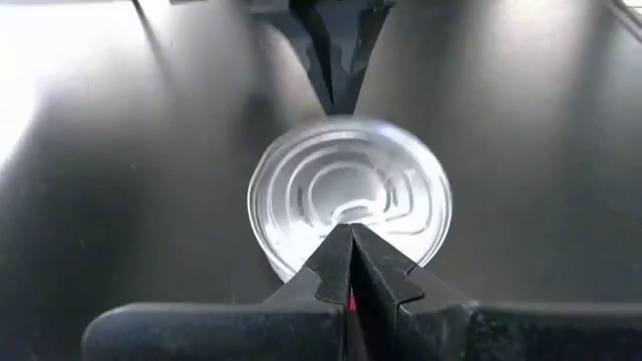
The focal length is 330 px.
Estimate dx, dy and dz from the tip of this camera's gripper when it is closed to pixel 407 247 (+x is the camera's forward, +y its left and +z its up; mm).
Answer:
(40, -29, -10)

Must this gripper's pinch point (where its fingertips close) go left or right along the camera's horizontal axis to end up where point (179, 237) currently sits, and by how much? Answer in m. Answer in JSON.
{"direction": "left", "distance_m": 0.084}

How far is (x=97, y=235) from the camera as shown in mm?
167

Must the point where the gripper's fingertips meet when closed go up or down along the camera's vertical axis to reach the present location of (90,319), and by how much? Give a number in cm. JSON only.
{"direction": "down", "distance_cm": 4.2}

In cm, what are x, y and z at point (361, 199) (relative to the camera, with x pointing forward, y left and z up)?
(15.9, -1.9, -0.8)

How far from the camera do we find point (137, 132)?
206 mm

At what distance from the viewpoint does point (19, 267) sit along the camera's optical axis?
158 millimetres

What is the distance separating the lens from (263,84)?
0.229 m

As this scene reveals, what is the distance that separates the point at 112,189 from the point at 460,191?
0.641 ft

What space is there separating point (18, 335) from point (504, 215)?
0.773 feet

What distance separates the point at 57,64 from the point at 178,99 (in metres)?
0.113

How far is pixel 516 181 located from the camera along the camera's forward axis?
0.182 m

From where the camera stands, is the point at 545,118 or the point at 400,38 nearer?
the point at 545,118

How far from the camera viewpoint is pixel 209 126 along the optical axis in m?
0.208

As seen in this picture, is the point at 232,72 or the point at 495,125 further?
the point at 232,72

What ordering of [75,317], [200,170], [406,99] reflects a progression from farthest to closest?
[406,99], [200,170], [75,317]

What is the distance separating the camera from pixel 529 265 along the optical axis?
15.5 cm

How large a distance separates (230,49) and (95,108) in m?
0.104

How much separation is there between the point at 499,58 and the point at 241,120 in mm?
196

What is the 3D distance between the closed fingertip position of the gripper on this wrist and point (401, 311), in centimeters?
5.2

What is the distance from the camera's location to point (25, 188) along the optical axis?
0.605 ft

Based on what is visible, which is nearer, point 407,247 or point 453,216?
point 407,247

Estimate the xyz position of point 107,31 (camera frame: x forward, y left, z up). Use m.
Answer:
(0.271, 0.182, 0.128)

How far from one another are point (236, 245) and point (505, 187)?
149 millimetres

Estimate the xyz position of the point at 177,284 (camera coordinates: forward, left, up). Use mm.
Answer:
(153, 69, -48)

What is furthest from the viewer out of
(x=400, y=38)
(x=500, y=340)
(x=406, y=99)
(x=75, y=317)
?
(x=400, y=38)

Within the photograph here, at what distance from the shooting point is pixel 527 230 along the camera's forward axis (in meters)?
0.165
